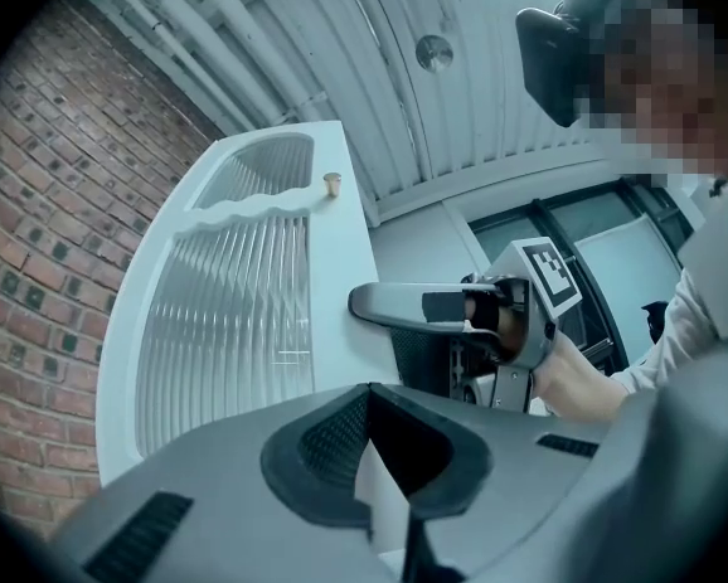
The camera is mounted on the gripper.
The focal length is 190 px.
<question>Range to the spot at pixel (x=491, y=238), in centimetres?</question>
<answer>170.9</answer>
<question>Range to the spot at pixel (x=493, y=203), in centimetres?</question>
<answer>148.5</answer>
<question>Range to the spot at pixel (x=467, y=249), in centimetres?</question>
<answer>131.5</answer>
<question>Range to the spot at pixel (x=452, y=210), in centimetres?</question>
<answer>148.0</answer>
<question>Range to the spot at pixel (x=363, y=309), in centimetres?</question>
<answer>12.5</answer>
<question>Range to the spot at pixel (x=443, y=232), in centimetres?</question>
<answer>145.3</answer>
